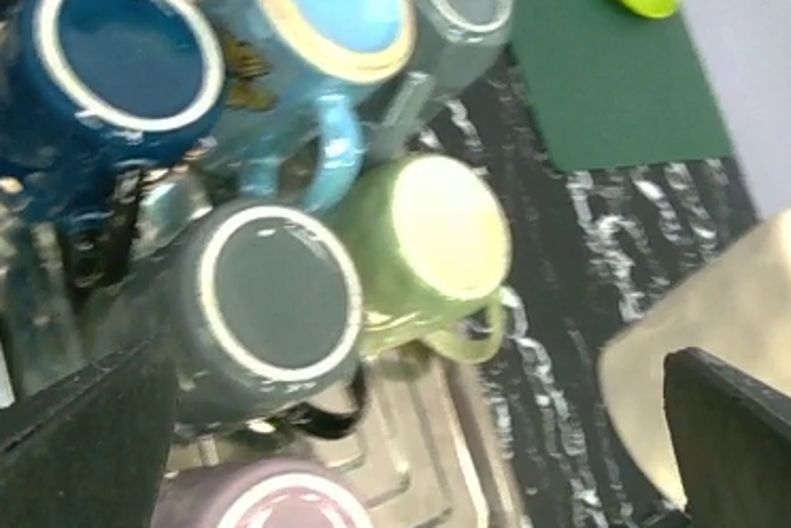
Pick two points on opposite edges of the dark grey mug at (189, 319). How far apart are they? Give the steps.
Real span ≈ 11.8 cm
Opposite edges: (86, 319), (360, 319)
Span in the image = 360 − 86 = 274 px
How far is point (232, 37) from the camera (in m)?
0.349
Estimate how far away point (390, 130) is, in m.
0.415
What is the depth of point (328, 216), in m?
0.391
